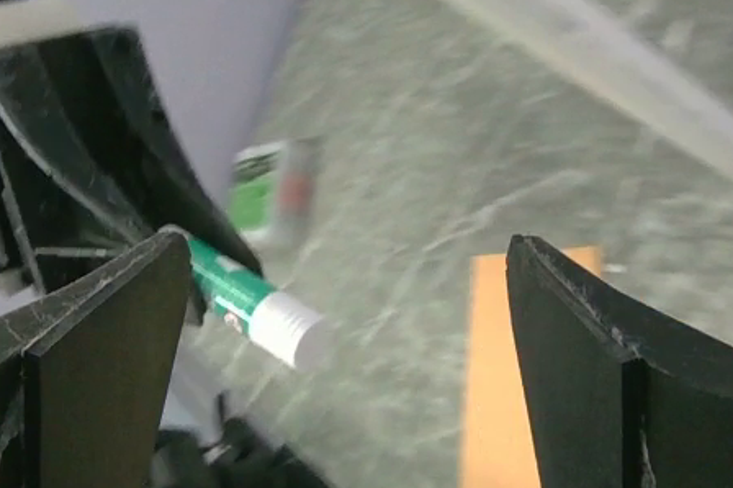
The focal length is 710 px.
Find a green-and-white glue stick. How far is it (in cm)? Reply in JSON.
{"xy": [285, 326], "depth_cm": 23.4}
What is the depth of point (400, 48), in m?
0.71
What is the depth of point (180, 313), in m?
0.14
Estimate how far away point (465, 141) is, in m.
0.60
